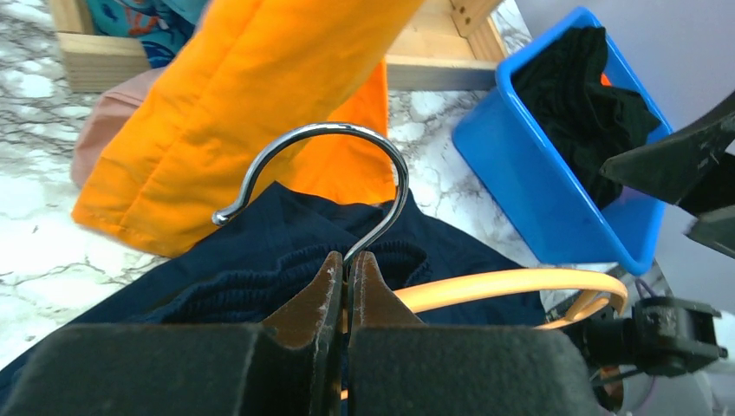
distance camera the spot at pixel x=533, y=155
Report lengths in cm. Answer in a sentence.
The camera sees the spot at pixel x=533, y=155 at a depth of 44.6 cm.
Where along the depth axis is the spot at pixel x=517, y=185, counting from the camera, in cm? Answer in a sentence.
The camera sees the spot at pixel x=517, y=185 at a depth of 49.3 cm.
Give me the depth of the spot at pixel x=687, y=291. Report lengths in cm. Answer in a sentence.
The spot at pixel x=687, y=291 sits 69.4 cm from the camera.
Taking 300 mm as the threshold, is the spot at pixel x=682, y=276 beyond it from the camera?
yes
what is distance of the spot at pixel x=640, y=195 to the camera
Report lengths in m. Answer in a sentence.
Measured from the camera, the spot at pixel x=640, y=195 is 0.580 m away.
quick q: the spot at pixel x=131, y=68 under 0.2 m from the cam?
no
